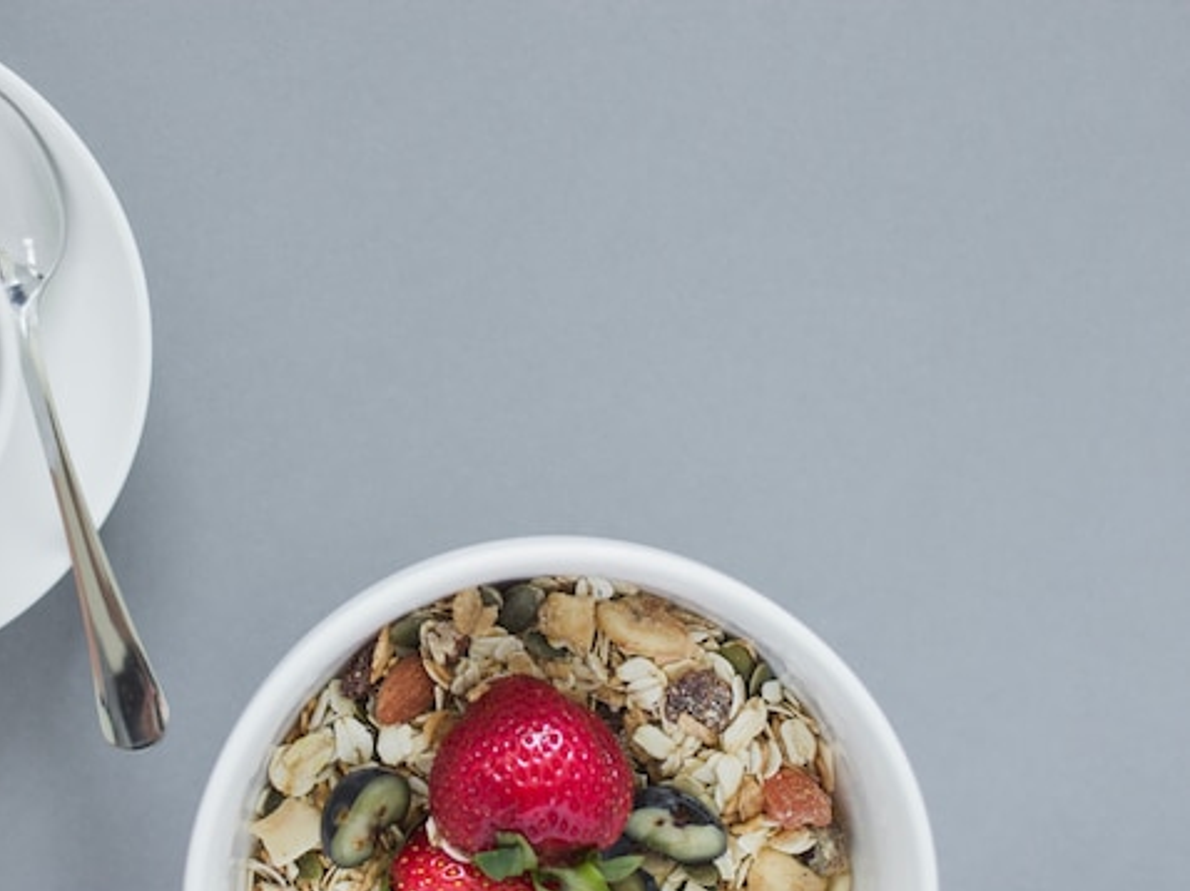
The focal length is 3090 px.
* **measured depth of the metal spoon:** 60.8 cm
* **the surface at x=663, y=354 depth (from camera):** 65.0 cm
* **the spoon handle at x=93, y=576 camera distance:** 60.5 cm
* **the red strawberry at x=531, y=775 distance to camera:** 58.0 cm
